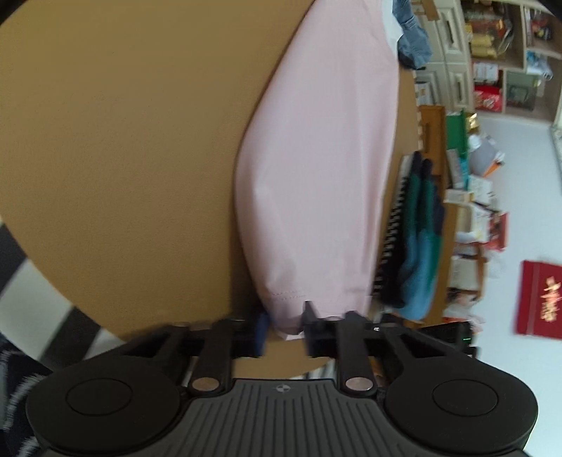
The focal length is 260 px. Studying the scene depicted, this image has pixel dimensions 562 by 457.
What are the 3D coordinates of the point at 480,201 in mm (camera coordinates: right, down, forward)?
(880, -191, 933)

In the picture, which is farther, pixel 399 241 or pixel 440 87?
pixel 440 87

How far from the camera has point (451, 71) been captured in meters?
1.033

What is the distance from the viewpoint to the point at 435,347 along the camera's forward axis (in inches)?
2.97

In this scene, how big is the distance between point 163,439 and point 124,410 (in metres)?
0.014

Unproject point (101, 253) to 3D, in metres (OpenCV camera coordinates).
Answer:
(-0.067, 0.003, 0.080)

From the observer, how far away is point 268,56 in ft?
0.428

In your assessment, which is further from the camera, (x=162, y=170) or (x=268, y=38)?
(x=268, y=38)

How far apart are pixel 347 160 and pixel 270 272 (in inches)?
5.22

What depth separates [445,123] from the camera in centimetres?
95.1

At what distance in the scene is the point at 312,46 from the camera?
0.159m

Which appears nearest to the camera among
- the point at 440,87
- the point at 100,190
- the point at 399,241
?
the point at 100,190

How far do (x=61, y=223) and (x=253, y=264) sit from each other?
0.320 ft

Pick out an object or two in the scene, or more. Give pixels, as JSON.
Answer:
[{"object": "stitched hem", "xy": [288, 299]}, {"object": "pink garment", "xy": [316, 169]}]

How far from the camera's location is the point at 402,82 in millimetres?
437

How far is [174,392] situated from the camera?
5.5 cm

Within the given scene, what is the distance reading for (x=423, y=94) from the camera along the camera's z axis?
1.098 m

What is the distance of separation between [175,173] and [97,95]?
0.048 metres
